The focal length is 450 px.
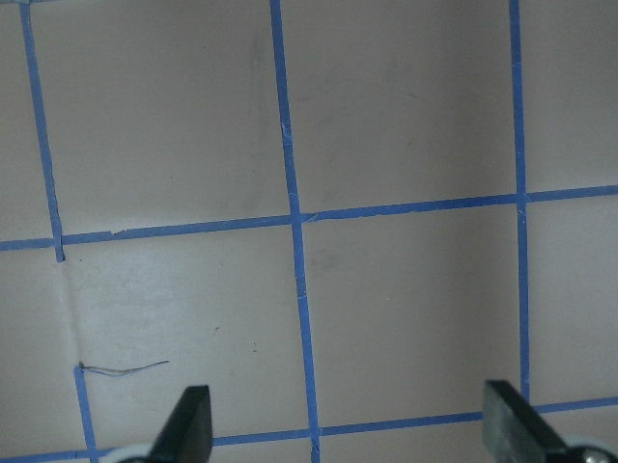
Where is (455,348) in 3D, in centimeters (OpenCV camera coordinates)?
(15.8, 12.9, 49.3)

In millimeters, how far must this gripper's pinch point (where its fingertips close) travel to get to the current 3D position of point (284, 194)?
323

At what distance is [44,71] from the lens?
44.3 centimetres

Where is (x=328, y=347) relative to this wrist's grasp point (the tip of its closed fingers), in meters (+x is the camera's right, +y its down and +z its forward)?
(0.008, 0.069, 0.329)

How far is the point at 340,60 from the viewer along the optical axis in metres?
0.450

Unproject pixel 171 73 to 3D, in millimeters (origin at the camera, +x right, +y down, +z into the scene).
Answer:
(-139, -157, 447)

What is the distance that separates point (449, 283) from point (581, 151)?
0.637ft

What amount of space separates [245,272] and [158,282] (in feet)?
0.302

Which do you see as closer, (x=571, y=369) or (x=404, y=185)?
(x=404, y=185)

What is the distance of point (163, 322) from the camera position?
0.480m

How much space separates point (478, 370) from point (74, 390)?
44.3 cm

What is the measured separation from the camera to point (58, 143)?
0.452 metres

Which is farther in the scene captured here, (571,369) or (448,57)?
(571,369)

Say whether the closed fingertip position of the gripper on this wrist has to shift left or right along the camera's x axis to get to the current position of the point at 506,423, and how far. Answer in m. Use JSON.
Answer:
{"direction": "right", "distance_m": 0.044}

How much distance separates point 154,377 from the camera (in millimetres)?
488

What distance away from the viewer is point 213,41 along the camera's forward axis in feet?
1.457

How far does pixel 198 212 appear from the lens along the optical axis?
1.528ft

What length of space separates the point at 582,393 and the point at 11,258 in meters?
0.639

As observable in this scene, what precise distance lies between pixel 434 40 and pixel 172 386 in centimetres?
45.5

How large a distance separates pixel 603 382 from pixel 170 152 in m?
0.538

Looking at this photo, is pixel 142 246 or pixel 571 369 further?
pixel 571 369

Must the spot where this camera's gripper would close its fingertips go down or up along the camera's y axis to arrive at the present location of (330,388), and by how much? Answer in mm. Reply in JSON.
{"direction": "down", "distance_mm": 115}

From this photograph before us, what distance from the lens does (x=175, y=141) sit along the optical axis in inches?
17.94

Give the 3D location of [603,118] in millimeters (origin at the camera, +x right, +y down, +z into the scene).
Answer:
(304, -118, 465)

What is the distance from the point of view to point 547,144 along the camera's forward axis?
0.467 meters
